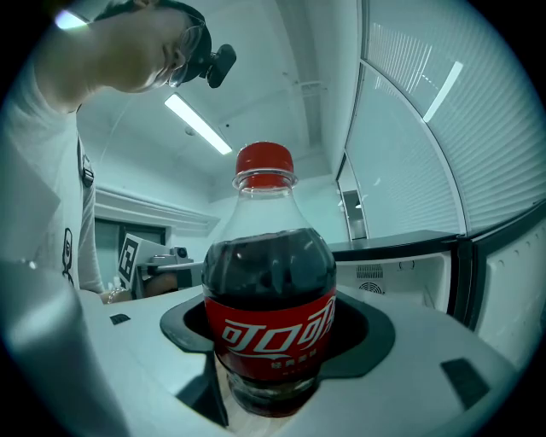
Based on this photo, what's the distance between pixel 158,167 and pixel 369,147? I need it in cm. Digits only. 322.4
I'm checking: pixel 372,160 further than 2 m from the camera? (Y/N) N.
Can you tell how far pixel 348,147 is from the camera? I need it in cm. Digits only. 139.2
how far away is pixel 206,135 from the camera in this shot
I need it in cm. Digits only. 153.5
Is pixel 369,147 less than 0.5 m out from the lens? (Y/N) N.
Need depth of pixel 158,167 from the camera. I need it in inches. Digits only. 74.1
